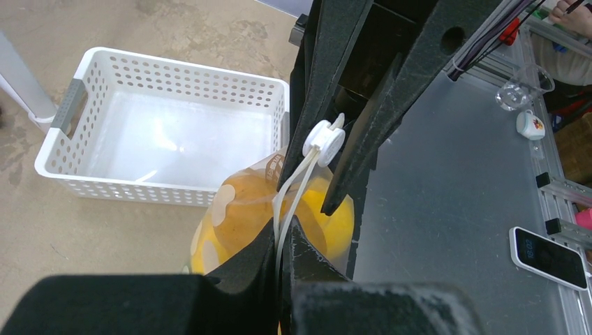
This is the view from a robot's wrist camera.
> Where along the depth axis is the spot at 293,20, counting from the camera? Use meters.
approx. 0.709 meters
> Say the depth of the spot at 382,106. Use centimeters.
approx. 11.3 centimeters
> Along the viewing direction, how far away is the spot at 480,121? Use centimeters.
approx. 71.4 centimeters
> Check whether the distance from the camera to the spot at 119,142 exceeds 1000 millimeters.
no
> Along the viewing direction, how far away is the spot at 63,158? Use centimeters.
approx. 36.7 centimeters
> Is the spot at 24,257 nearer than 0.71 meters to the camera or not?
yes
